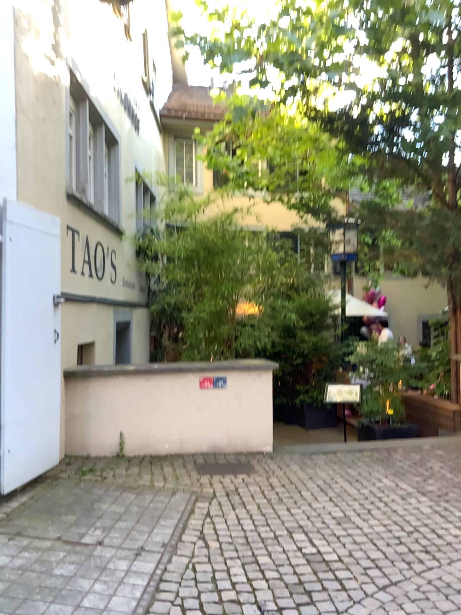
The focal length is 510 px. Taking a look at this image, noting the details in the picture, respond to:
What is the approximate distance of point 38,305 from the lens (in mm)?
3830

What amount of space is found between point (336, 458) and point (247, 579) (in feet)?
7.97

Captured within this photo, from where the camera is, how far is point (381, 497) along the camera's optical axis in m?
4.07

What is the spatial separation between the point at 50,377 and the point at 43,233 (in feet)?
3.66

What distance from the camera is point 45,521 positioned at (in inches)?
131

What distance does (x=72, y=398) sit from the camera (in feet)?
14.5

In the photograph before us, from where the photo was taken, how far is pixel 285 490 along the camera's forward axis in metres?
4.19

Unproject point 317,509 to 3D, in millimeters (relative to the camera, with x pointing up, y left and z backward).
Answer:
(-1551, -651, -3820)

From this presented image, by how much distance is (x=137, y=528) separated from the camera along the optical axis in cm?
329

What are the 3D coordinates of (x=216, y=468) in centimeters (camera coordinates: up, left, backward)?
(-150, 12, -459)

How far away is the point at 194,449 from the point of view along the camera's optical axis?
16.2 ft

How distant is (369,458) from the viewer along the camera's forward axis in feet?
16.3

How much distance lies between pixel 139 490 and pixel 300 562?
1501mm

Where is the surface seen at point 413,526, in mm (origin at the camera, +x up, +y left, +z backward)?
(-1555, -1267, -3545)

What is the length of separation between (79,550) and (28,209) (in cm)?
233

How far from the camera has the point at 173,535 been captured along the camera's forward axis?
323 cm
